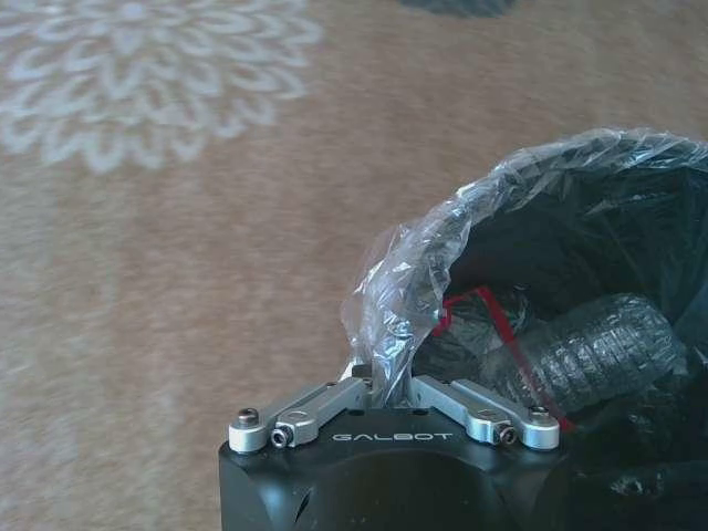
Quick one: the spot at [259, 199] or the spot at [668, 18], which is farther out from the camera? the spot at [668, 18]
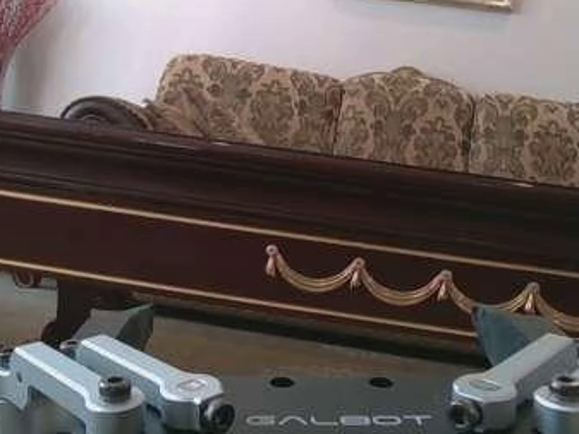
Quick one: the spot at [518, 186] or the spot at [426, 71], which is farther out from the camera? the spot at [426, 71]
